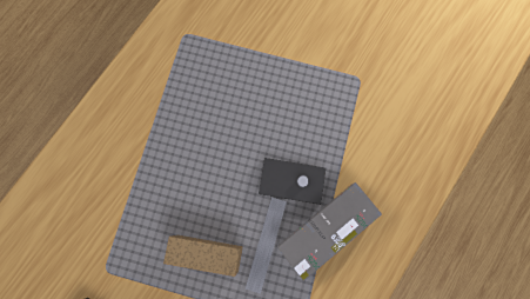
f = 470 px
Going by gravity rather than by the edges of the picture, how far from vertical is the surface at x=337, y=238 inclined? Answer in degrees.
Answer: 90
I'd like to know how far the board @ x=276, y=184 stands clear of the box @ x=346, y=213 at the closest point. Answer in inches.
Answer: 0.2
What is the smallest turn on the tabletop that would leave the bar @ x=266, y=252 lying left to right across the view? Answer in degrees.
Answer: 73
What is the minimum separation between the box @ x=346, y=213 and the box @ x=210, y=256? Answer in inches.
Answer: 1.8
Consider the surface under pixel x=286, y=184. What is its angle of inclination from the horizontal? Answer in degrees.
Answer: 0
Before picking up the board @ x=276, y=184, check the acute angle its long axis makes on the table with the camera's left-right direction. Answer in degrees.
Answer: 10
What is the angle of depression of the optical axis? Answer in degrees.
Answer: 82
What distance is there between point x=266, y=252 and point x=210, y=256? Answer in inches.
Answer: 3.4
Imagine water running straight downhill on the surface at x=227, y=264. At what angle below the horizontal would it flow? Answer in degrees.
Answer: 0
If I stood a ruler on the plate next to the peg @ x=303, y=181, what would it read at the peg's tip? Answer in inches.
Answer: 0.4
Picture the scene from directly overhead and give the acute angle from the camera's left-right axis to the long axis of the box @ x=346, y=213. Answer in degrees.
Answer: 38
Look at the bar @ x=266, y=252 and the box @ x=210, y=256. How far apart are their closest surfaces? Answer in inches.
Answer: 0.6
